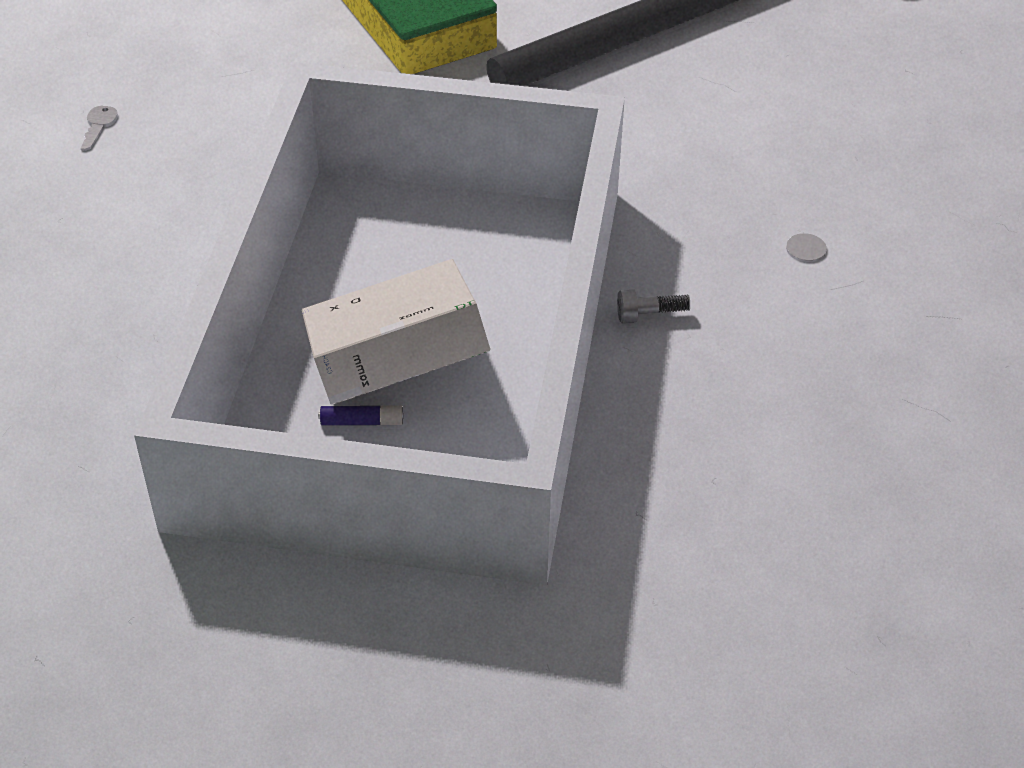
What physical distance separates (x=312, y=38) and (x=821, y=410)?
0.458m

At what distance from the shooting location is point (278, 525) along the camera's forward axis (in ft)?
2.638

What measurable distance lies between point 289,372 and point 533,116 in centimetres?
21.1

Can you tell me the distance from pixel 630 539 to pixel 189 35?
515mm

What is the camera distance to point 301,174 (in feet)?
3.184

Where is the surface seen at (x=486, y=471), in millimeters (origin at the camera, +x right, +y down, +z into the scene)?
(-12, 41, 757)

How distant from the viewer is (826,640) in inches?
30.87

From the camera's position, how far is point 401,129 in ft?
3.208

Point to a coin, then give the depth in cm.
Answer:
(806, 247), 97.1 cm

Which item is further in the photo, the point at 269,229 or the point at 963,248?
the point at 963,248

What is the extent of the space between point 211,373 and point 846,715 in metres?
0.358

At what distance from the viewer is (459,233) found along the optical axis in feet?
3.202

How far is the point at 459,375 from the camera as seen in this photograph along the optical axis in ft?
2.942

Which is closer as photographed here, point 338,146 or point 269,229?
point 269,229

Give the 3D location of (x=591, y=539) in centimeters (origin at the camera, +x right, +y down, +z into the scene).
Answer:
(4.0, 7.9, 82.4)

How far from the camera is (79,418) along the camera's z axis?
0.877 metres

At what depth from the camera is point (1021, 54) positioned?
1109 mm

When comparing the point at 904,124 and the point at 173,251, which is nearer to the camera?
the point at 173,251

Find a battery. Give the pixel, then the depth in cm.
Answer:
(360, 415), 86.4 cm
